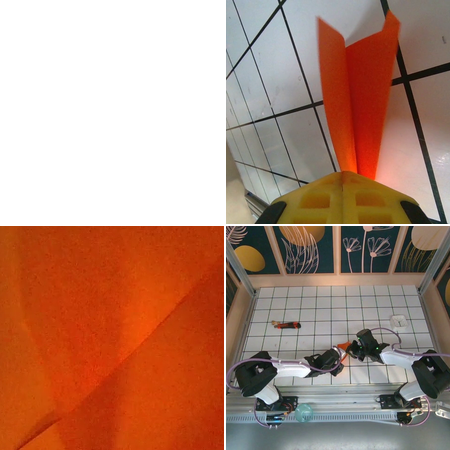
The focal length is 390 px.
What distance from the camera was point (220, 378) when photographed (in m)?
0.082

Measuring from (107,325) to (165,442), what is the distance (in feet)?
0.108

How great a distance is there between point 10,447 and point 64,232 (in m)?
0.059

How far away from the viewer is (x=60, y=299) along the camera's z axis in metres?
0.107

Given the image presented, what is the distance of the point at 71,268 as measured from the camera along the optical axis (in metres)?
0.105

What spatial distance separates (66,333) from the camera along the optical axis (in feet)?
0.349

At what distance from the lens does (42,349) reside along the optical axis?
11.0cm

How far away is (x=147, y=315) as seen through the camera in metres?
0.094

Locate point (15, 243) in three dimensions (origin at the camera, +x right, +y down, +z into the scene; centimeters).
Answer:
(-2.7, -2.6, 11.3)

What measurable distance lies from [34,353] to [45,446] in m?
0.025

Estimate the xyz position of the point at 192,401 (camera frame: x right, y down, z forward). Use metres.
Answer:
(0.018, 0.014, 0.085)

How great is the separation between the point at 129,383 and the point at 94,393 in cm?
1.2

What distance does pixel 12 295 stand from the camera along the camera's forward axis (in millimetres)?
113

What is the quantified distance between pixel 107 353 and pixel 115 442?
0.023 metres

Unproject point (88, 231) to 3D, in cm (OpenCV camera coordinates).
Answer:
(-0.6, -2.7, 10.1)

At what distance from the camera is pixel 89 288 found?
4.04 inches

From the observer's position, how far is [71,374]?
4.16 inches
